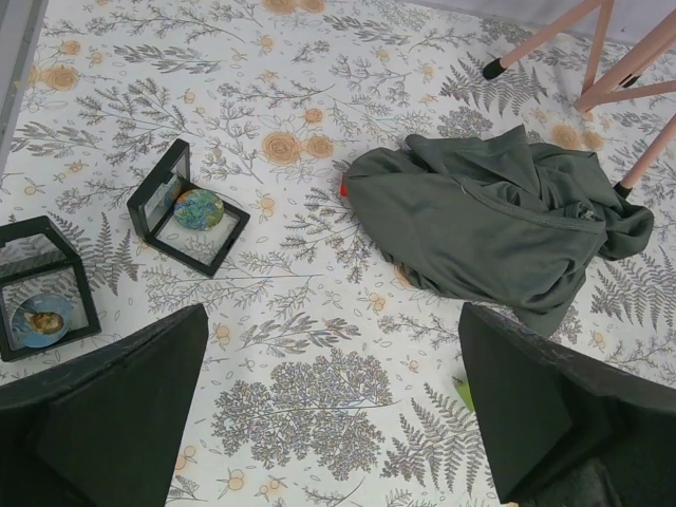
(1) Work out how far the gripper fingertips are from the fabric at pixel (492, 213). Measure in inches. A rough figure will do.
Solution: roughly 13 inches
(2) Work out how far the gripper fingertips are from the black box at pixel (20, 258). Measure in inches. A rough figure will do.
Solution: roughly 12 inches
